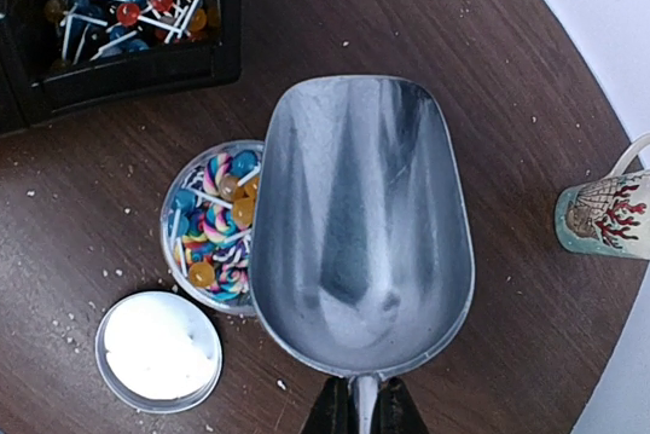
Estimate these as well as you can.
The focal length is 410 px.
Prompt: Seen from the wrist camera, is moving the patterned mug seen at [627, 212] toward the empty metal scoop seen at [358, 225] a move to the right or to the left?
Response: left

Prompt: When the patterned mug seen at [627, 212] is the comparison point, does the empty metal scoop seen at [358, 225] sit closer to the camera or farther from it?
Response: closer

Prompt: Quick one: down or up in the image to get the gripper clear of the empty metal scoop seen at [358, 225]?
Response: down

